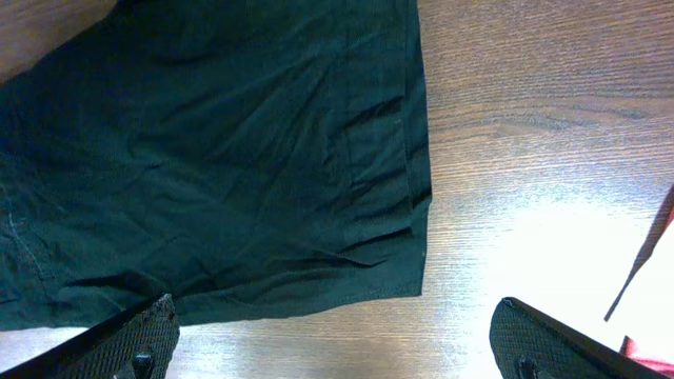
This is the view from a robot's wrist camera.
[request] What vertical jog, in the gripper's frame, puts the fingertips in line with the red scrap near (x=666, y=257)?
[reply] It's 0.082 m down.
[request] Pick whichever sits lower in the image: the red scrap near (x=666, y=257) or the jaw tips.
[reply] In the image, the jaw tips appear lower than the red scrap near (x=666, y=257).
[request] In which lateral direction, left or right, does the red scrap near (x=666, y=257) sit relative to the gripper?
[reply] Should be right.
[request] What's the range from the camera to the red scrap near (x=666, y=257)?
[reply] Roughly 0.255 m.
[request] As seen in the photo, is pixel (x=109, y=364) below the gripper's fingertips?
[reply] Yes.
